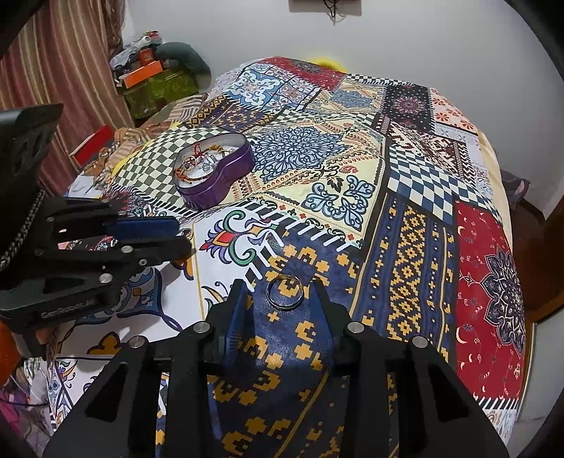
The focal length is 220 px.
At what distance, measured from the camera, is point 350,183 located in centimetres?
17.8

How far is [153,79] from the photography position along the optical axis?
1.03 meters

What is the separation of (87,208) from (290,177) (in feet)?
0.62

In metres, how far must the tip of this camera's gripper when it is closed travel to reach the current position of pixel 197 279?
0.05

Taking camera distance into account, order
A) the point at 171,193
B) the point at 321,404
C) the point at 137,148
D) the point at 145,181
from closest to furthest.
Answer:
the point at 321,404
the point at 171,193
the point at 145,181
the point at 137,148

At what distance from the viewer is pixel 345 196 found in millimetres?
175

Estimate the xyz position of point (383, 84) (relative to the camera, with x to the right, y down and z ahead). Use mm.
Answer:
(345, -469, 506)

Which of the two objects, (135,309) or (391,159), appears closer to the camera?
(135,309)

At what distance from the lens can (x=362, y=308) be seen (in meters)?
0.12

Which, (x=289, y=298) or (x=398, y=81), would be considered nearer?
(x=289, y=298)

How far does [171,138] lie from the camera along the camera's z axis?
1.089 feet

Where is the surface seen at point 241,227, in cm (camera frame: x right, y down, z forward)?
(-2.4, -0.4, 16.0)

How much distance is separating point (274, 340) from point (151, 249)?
0.09m

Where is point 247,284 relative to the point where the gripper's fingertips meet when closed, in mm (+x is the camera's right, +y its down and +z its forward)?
(-18, -4, 4)

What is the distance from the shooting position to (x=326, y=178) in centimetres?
18.1

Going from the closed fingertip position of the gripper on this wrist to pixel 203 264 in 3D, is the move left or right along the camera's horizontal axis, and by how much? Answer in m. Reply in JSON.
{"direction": "left", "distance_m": 0.051}

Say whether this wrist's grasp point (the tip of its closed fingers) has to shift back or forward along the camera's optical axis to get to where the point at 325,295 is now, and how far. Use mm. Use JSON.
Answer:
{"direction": "back", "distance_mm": 26}

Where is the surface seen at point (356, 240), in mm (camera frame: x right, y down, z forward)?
(62, 6, 155)

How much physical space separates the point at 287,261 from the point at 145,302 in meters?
0.10

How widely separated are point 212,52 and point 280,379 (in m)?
1.81

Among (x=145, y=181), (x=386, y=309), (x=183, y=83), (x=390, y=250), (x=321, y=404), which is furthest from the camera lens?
(x=183, y=83)

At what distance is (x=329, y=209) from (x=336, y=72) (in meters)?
0.70

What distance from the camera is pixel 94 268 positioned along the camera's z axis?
0.283ft

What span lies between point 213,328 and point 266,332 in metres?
0.04

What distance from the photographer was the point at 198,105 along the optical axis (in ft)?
2.82

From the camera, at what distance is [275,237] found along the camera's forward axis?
0.16 m

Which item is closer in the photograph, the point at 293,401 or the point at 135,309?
the point at 293,401
